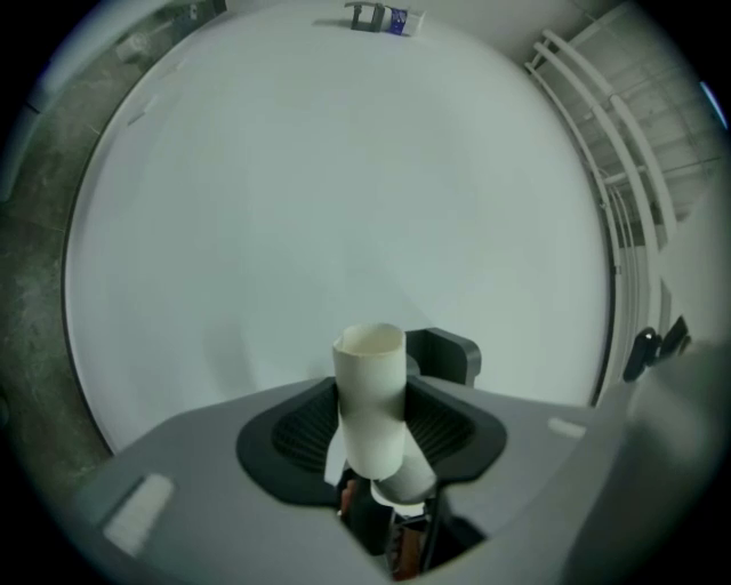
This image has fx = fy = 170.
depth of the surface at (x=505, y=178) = 24.2 cm
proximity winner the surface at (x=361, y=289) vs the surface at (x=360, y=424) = The surface at (x=360, y=424)
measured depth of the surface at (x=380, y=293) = 21.9 cm
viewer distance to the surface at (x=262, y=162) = 19.5 cm
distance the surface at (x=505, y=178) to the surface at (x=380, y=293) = 33.2 cm
